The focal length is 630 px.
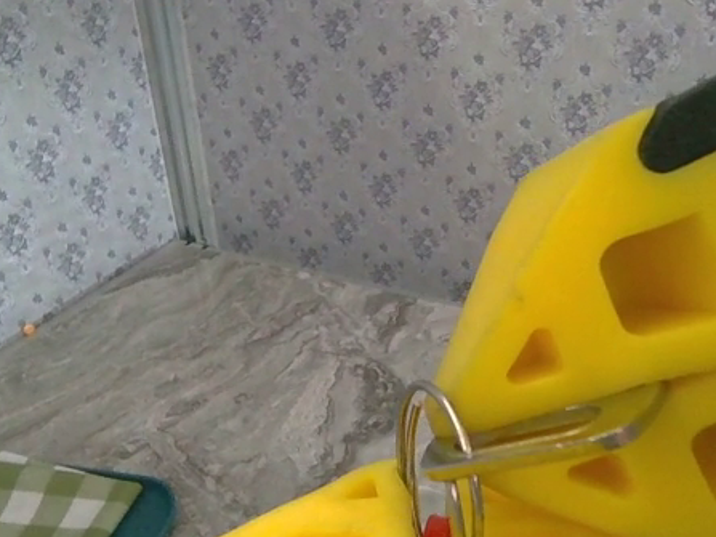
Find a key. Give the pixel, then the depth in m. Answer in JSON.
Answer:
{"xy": [564, 435], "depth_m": 0.060}

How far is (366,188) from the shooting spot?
2.708 ft

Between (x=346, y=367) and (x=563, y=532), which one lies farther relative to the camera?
(x=346, y=367)

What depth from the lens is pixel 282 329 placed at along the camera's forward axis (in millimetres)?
722

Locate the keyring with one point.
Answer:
(412,415)

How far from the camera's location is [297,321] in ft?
2.407

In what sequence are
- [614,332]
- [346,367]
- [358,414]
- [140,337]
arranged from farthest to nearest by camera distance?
1. [140,337]
2. [346,367]
3. [358,414]
4. [614,332]

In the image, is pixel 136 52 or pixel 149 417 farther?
pixel 136 52

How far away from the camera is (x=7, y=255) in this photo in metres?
0.724

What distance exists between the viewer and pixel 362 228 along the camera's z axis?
2.816ft

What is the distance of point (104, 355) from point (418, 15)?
0.501 m

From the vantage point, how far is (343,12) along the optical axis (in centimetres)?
72.7

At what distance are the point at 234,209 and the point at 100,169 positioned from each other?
0.639 ft

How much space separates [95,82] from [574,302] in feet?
2.715

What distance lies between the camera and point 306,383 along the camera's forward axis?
640mm

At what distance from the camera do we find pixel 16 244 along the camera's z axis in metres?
0.731

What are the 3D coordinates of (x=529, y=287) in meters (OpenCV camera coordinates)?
(0.017, 0.002, 0.060)

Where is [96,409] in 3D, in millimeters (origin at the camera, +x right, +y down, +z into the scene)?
(-246, 133, 619)

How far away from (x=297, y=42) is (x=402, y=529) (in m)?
0.769
